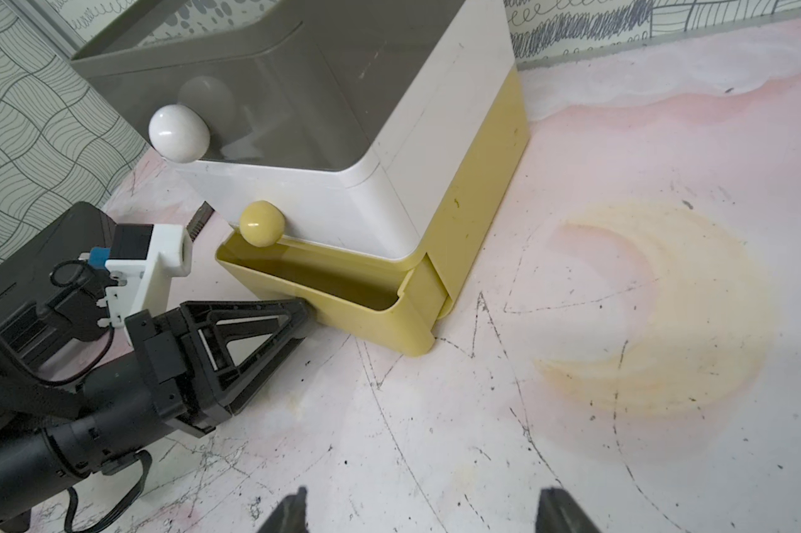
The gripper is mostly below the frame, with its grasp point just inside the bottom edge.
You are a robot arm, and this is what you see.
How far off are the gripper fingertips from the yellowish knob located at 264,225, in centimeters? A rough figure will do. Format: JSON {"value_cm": 22}
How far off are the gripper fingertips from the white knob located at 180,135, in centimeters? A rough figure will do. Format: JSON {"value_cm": 21}
